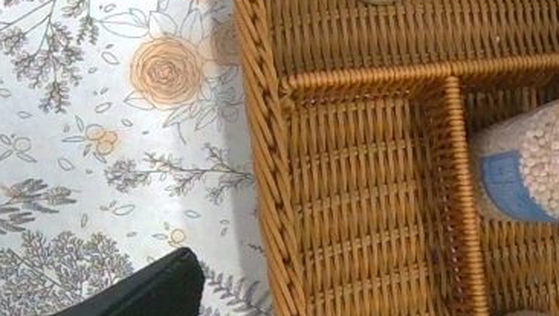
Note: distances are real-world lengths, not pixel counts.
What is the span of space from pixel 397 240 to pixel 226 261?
9.8 centimetres

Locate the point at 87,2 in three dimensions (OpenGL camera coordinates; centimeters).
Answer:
(-10.3, 8.6, -39.2)

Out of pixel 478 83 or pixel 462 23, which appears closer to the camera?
pixel 478 83

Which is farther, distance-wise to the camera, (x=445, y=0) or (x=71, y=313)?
(x=445, y=0)

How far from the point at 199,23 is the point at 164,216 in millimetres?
111

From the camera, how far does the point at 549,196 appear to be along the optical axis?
271mm

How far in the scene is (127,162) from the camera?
38.3 cm

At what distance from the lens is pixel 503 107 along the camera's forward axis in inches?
15.35

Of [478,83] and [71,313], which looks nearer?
[71,313]

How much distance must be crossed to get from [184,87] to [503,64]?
0.586 feet

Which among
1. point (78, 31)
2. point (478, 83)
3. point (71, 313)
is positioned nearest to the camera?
point (71, 313)

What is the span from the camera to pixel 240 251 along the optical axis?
380 mm

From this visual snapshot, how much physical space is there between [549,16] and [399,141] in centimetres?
13.0

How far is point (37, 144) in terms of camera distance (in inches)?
15.04

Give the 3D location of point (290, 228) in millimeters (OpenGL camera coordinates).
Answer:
(7, -34, -323)

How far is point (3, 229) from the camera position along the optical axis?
1.233 feet

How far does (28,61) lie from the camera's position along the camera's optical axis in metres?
0.39

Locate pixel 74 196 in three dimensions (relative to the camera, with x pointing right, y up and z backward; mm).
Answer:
(-108, -21, -380)

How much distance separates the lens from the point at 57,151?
15.03 inches

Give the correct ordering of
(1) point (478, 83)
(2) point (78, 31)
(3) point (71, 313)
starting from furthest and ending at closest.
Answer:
(2) point (78, 31), (1) point (478, 83), (3) point (71, 313)

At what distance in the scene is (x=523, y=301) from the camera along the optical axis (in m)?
0.38

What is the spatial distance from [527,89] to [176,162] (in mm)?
215

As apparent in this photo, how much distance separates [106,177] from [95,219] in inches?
0.91
